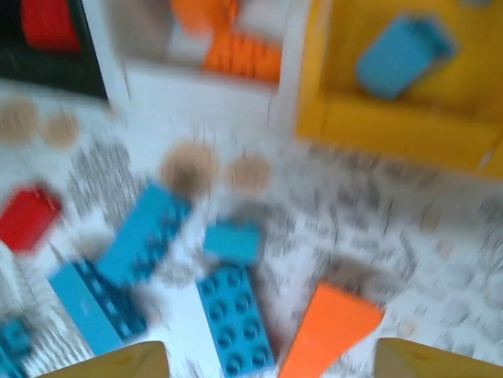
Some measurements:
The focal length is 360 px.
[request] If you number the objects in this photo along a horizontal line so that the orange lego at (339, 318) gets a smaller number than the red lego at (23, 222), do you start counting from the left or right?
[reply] Right
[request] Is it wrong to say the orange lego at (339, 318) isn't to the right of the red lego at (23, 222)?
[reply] Yes
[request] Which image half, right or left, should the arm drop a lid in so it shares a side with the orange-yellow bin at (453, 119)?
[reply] Right
